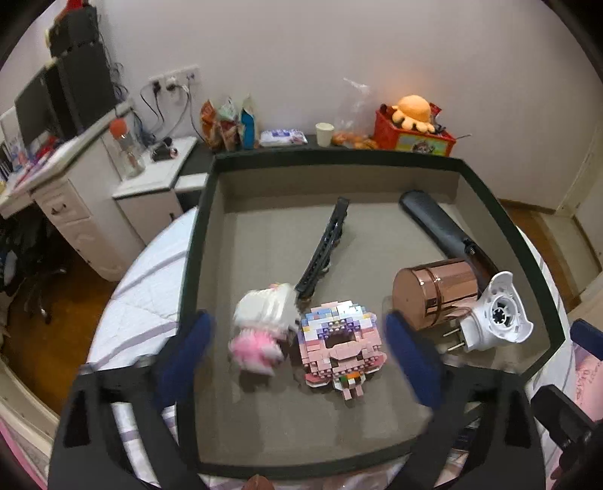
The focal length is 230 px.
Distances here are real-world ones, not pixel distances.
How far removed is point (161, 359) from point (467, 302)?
17.6cm

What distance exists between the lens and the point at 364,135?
940mm

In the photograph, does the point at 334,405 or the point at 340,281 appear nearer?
the point at 334,405

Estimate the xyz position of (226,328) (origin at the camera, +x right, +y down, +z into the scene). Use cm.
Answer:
(-5.0, 5.7, 15.5)

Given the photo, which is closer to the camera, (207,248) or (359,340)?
(359,340)

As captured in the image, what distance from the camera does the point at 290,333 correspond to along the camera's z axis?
5.18 inches

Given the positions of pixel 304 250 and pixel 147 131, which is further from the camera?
pixel 147 131

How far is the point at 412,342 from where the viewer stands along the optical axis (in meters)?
0.082

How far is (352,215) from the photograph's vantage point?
22.1cm

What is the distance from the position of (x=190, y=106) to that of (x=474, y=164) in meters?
1.612

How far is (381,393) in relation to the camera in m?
0.125

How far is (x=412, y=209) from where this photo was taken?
0.216 m

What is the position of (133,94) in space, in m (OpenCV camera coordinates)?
(-0.759, -0.715, 0.700)

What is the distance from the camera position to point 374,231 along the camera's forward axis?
0.688 ft

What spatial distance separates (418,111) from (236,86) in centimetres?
75.0

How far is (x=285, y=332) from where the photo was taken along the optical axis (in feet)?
0.419

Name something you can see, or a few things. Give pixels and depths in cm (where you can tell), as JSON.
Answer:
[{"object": "copper tin", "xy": [433, 290], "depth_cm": 12.2}, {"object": "white desk", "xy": [75, 196]}, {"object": "blurred white-and-pink toy", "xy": [264, 324], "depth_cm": 12.7}, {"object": "white plug adapter", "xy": [498, 317]}, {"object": "black hair clip", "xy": [324, 245], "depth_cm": 17.6}, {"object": "black-rimmed tray", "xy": [204, 211], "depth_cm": 16.4}]

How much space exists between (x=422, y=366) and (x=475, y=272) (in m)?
0.152
